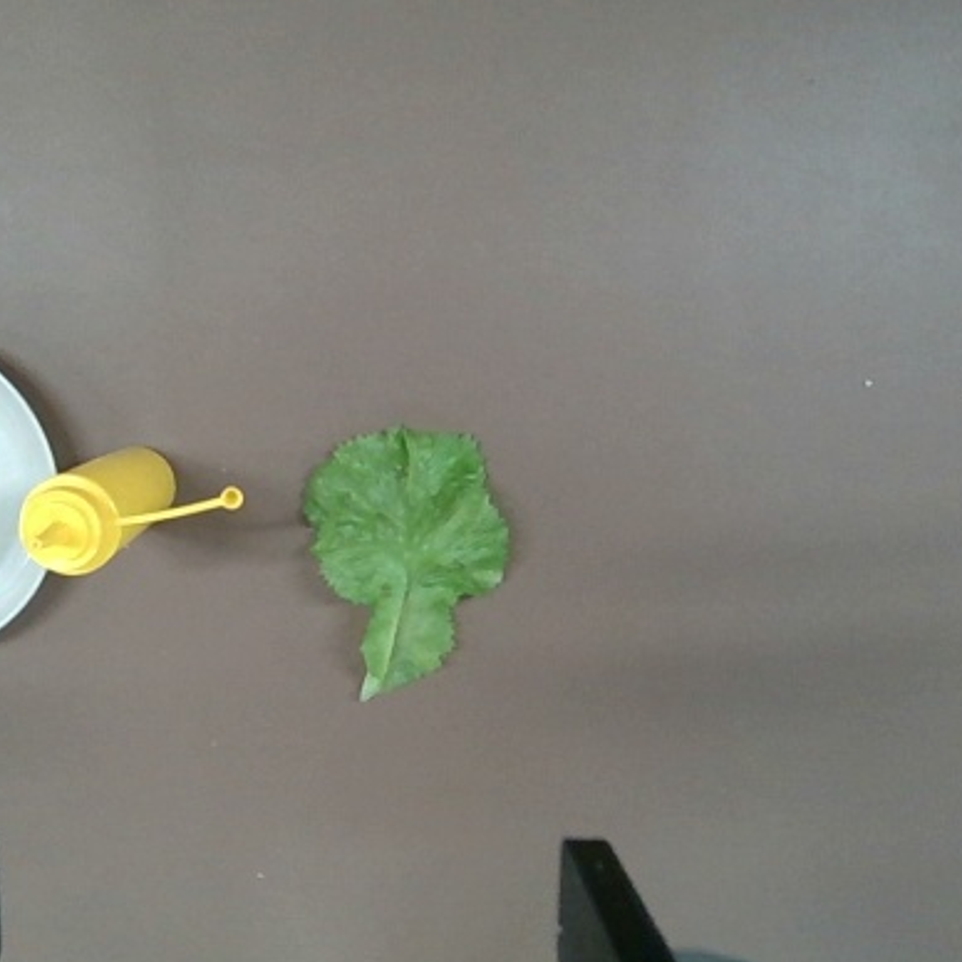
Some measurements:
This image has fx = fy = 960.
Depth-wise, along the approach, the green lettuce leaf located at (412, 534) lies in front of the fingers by 0.409 metres.
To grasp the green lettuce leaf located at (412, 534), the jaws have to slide right.
